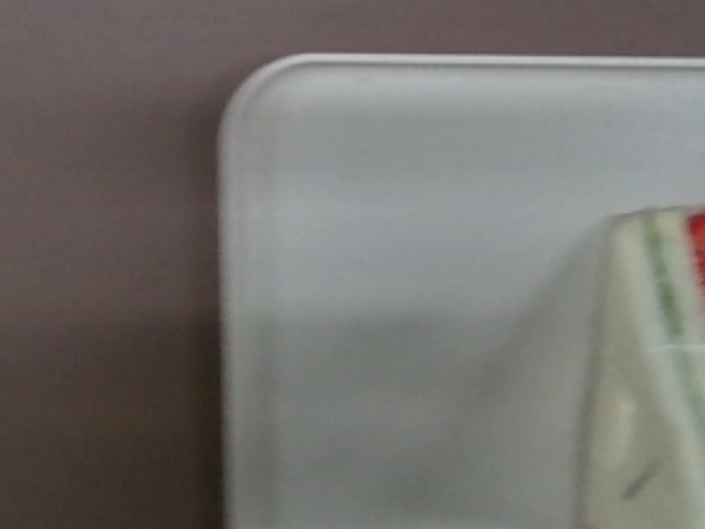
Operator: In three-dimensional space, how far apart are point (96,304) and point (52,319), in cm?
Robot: 1.9 centimetres.
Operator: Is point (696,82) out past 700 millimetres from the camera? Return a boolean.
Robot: False
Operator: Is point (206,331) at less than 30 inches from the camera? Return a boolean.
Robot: True
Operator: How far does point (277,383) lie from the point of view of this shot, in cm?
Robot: 38.8 centimetres.
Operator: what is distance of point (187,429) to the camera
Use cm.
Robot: 39.4 centimetres.
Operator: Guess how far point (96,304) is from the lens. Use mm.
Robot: 376 millimetres.
